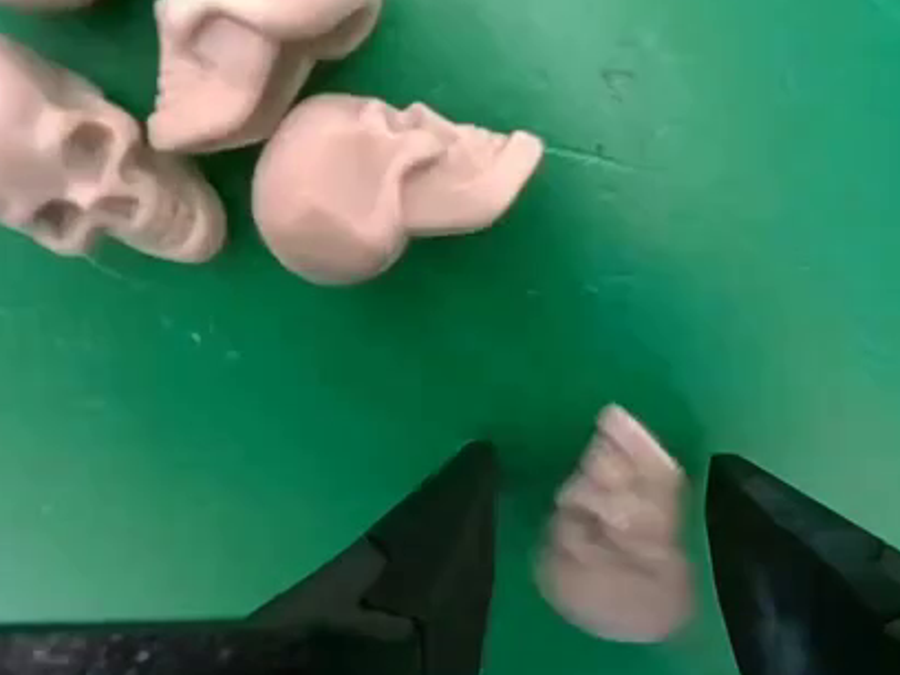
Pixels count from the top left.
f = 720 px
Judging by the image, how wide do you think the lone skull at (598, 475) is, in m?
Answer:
0.020 m
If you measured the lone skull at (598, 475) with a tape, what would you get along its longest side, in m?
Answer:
0.036 m
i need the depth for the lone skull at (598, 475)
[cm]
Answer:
10.6 cm
